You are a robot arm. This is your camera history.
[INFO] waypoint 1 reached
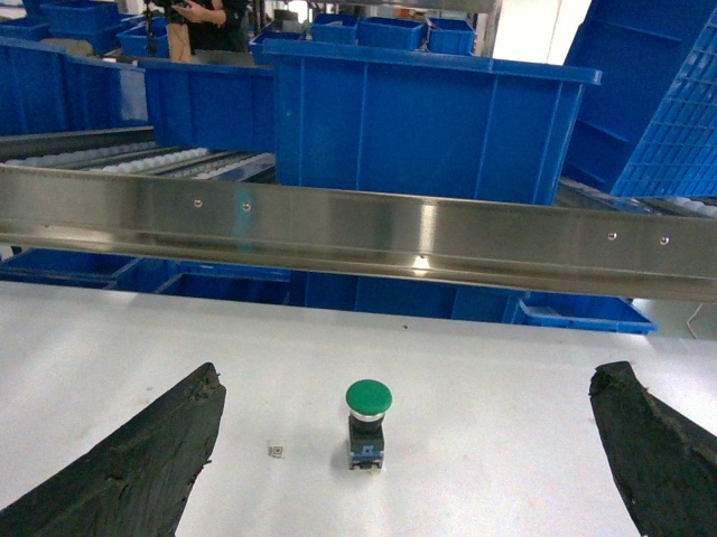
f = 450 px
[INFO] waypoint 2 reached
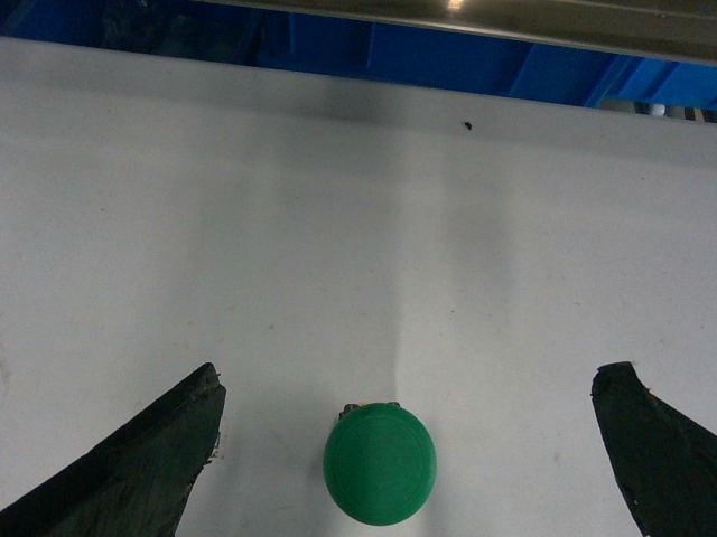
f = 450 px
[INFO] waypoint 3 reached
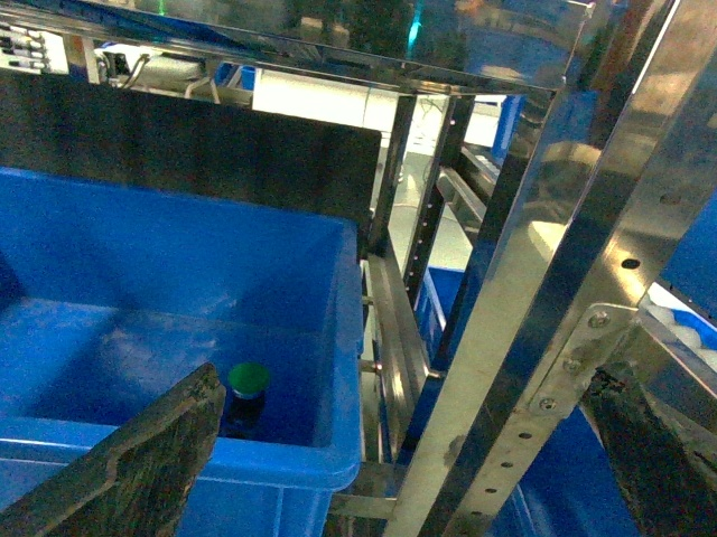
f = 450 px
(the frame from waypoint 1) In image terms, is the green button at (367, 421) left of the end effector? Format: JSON {"answer": true}
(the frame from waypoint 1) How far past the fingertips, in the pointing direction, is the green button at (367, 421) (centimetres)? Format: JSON {"answer_cm": 18.1}
